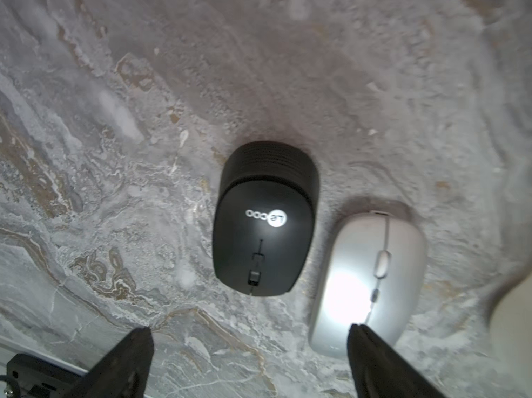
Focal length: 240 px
the black mouse at [265, 219] z distance from camera - 4.8 inches
alignment offset from the gripper's centerline to the black mouse at [265, 219] - 0.3 inches right and 1.0 inches up
